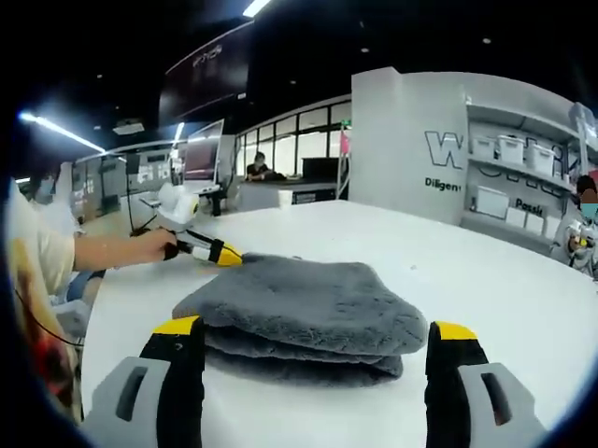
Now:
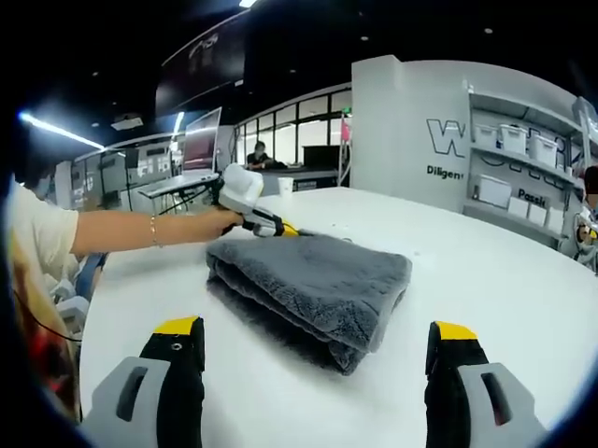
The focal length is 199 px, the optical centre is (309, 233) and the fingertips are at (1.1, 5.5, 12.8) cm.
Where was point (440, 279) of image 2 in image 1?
[436, 292]
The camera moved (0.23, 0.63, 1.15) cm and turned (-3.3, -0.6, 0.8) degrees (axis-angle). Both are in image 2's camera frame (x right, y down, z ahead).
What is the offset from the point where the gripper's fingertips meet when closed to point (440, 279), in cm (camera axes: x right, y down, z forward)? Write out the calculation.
Same point in image 1: (436, 292)
Lens distortion: too large to triangulate
Depth by eye ≈ 27.9 cm
Right of the camera ≈ 22.3 cm
Down from the camera ≈ 7.9 cm
From the fingertips = (right, down, depth) - fingertips = (22.3, 7.9, 27.9) - (1.1, 5.5, 12.8) = (21.2, 2.4, 15.1) cm
Between the fingers? no
